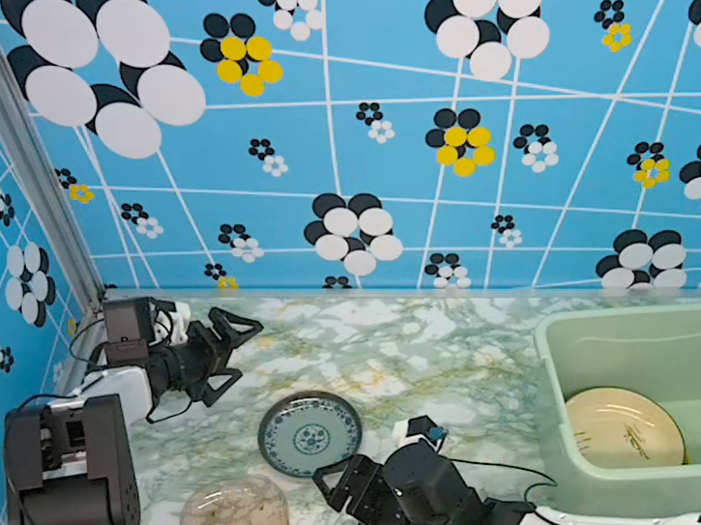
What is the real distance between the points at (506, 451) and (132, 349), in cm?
53.2
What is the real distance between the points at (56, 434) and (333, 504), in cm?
28.9
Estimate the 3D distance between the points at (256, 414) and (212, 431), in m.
0.070
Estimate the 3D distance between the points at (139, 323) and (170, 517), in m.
0.273
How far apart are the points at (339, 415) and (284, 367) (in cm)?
13.6
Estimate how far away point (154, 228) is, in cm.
116.8
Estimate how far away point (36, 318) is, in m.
1.099
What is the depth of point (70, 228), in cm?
114.1
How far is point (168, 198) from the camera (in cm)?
111.8
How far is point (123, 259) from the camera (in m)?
1.218
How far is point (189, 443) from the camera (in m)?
1.045
